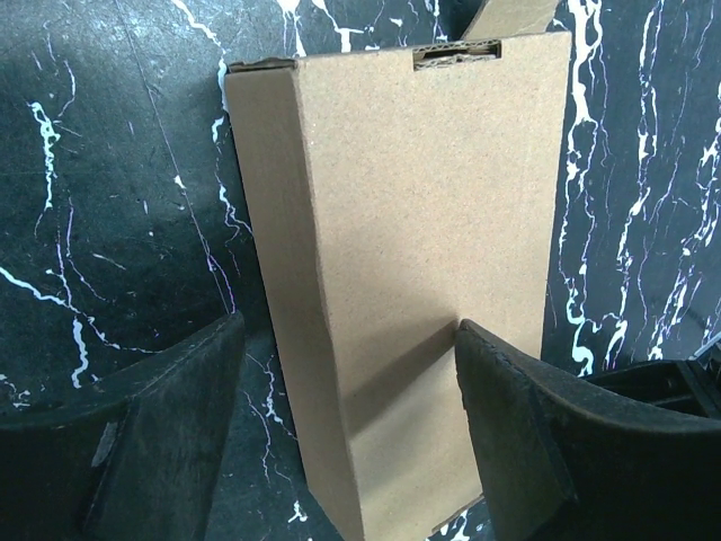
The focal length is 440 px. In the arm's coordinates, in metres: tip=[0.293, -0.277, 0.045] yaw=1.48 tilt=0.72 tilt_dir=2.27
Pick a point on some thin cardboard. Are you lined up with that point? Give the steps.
Thin cardboard: pixel (399, 168)
Where the gripper would land if it went straight down: (347, 329)
Error right in the image ~ 0.003 m
Error up in the image ~ 0.056 m
Image right, in the arm's axes = (cos(yaw), sin(yaw)) = (cos(1.48), sin(1.48)) = (0.091, 0.996)
Image up, in the arm's axes = (-sin(yaw), cos(yaw)) = (-0.996, 0.091)
Move = error right * image right + error up * image up = 0.003 * (0.091, 0.996) + 0.056 * (-0.996, 0.091) = (-0.056, 0.008) m
Target = tip + move = (0.293, -0.277) + (-0.056, 0.008) = (0.237, -0.269) m
Distance to move = sqrt((-0.056)**2 + 0.008**2) = 0.057 m
Lined up (within 0.02 m)? 0.057 >= 0.02, so no
